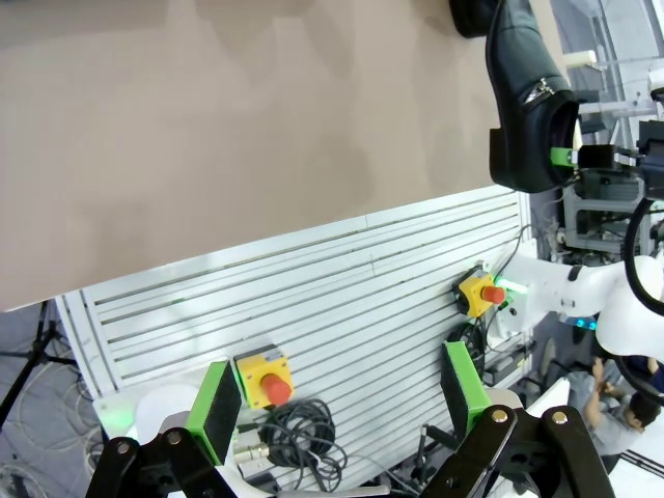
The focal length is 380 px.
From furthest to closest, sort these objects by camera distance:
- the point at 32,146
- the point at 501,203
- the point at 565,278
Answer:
the point at 501,203, the point at 565,278, the point at 32,146

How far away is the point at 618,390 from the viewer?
1855 mm

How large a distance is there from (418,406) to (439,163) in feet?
1.806

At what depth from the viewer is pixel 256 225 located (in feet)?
1.422

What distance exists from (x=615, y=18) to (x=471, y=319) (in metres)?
4.820

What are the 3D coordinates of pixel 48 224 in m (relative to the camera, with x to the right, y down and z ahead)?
(-0.302, -0.033, 0.315)

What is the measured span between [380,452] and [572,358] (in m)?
2.895

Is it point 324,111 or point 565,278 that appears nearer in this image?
point 324,111

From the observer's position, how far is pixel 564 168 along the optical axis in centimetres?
37.5

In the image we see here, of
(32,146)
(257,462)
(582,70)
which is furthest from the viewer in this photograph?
(582,70)

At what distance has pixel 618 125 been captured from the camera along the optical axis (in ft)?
9.985

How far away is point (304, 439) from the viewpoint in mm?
641

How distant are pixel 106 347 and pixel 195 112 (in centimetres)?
36.4

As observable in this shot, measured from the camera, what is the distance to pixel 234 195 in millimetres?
416

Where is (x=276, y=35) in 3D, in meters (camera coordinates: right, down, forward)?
(-0.073, -0.273, 0.410)

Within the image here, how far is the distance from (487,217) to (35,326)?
57.12 inches

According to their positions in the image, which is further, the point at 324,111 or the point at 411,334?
the point at 411,334

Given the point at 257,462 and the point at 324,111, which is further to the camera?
the point at 257,462

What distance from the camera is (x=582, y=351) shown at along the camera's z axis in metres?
2.917

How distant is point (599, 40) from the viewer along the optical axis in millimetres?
2938

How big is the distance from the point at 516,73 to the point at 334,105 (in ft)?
0.759

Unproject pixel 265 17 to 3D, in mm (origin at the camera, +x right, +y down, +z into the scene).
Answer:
(-87, -297, 398)

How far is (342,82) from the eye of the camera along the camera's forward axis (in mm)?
463
